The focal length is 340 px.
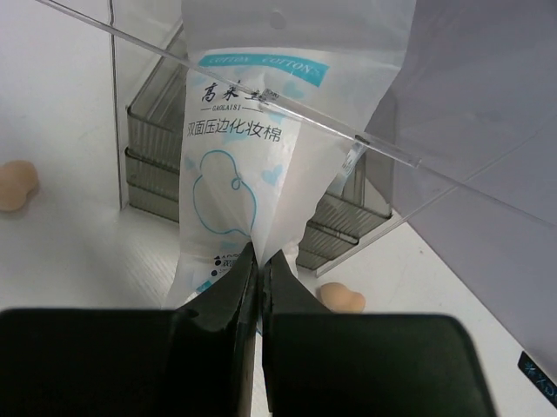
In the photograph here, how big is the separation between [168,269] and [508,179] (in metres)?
0.408

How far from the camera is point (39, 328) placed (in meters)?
0.033

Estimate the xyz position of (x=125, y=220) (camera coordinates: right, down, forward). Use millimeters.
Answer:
(-172, 7, 380)

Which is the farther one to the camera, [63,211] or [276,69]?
[63,211]

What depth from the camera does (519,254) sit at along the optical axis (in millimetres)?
439

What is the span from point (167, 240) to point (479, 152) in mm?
384

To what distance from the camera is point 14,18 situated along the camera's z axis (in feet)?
1.468

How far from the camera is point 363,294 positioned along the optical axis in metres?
0.449

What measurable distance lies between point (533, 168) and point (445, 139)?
9.9 cm

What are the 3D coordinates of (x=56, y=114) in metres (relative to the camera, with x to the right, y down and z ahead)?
(-0.270, -0.121, 0.408)

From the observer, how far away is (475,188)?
1.424ft

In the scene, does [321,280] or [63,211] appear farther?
[321,280]

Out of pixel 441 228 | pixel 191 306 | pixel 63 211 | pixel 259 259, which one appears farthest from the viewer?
pixel 441 228

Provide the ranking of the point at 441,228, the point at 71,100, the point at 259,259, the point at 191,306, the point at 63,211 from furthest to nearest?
the point at 441,228 → the point at 71,100 → the point at 63,211 → the point at 259,259 → the point at 191,306

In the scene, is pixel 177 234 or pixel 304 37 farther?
pixel 177 234

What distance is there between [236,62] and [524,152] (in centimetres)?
37.5

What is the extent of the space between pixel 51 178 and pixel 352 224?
32.7 cm

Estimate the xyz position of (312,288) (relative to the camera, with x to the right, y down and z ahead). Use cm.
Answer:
(4.2, 9.4, 42.5)

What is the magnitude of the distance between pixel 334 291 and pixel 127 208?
26.0 cm

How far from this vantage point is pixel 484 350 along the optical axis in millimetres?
479

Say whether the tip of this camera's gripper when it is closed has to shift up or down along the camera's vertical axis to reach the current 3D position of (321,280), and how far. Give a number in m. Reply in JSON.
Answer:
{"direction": "down", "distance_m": 0.068}

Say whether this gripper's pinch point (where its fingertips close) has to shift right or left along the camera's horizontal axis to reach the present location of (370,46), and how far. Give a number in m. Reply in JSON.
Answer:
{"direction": "right", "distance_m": 0.043}

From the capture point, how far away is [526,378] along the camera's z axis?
483 mm

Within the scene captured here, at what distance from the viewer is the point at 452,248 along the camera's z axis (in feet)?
1.658

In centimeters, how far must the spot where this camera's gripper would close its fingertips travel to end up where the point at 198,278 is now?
3.2

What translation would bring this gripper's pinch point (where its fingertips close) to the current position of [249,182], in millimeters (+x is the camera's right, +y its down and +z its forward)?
(-5, -28, -20)

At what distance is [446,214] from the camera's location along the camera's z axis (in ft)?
1.583
